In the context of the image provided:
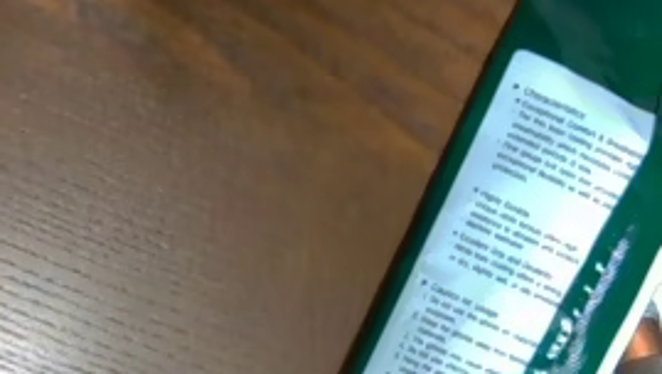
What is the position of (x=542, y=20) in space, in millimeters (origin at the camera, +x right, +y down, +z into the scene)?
(66, -52, 262)

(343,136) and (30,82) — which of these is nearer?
(30,82)

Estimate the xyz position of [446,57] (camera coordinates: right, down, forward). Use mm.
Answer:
(36, -41, 261)

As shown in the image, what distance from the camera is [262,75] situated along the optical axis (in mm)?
249

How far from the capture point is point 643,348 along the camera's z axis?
0.891 ft

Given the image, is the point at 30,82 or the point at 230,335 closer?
the point at 30,82

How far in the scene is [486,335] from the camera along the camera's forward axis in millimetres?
263

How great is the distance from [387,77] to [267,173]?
4.9 centimetres

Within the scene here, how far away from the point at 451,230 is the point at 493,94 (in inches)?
1.76

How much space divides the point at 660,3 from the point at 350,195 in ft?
0.39

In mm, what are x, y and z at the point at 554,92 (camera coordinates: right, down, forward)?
(70, -30, 261)

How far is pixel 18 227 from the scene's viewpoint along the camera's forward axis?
238mm

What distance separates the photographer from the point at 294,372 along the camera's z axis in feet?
0.86

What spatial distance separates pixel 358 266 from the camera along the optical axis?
26.2 cm

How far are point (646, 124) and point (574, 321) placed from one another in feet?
0.22

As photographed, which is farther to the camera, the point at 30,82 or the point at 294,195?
the point at 294,195

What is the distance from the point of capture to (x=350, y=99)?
255 mm

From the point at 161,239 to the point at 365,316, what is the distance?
0.234ft

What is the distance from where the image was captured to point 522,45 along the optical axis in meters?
0.26

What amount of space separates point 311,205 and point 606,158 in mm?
95

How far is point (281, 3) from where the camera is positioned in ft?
0.81
